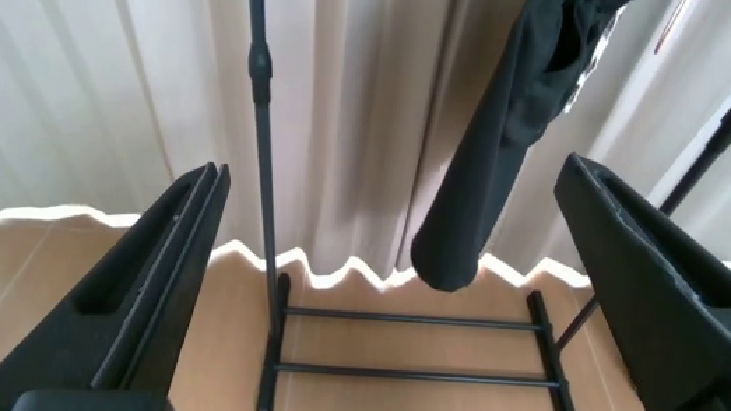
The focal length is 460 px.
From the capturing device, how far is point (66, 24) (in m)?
0.933

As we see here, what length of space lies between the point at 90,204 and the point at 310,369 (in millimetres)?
844

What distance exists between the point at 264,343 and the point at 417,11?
2.980 feet

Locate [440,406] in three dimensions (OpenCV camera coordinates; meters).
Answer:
(0.190, 0.508, 1.170)

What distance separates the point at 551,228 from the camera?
130.6 cm

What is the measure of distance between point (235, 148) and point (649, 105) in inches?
39.27

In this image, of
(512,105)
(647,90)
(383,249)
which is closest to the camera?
(512,105)

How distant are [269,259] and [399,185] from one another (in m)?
0.383

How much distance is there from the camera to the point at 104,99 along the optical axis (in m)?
1.074

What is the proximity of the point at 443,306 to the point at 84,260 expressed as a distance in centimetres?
109.9

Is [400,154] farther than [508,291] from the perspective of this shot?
No

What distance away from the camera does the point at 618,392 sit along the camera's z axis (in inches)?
49.03

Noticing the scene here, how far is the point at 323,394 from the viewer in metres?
1.159

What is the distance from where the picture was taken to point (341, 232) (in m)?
1.329

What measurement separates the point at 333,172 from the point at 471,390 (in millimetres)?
671

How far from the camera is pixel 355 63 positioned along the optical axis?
953 mm

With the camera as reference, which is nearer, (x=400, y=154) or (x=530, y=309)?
(x=400, y=154)

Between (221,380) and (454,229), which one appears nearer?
(454,229)

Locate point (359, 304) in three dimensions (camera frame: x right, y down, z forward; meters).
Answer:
(-0.018, 0.290, 1.358)

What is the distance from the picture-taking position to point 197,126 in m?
1.095

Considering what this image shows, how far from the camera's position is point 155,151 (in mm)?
1191

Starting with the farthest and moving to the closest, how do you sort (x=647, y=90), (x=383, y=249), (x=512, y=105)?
(x=383, y=249) → (x=647, y=90) → (x=512, y=105)

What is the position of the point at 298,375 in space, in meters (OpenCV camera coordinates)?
(-0.174, 0.438, 1.185)
